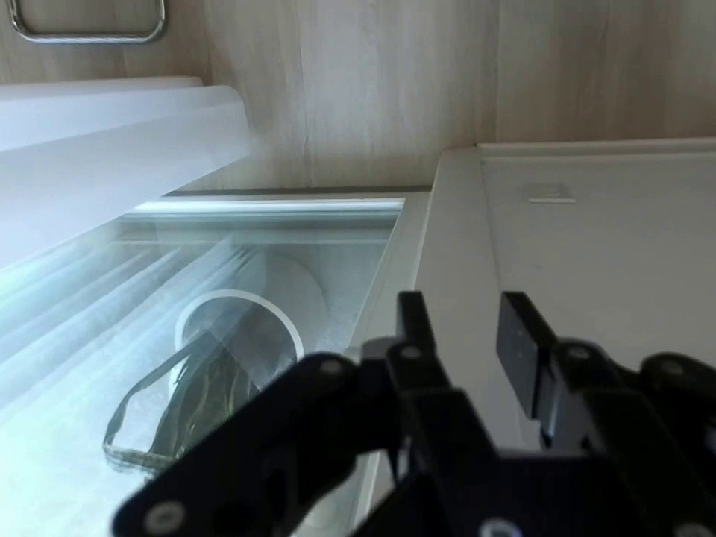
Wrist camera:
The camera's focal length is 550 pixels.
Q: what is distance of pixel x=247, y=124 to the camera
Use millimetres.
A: 1358
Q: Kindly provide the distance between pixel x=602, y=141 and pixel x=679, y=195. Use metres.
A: 0.446
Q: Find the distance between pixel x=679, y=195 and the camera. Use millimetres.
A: 815
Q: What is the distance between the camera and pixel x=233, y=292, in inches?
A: 55.6
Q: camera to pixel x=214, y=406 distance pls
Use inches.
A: 44.7
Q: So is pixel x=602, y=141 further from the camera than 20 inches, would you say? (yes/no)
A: Yes.
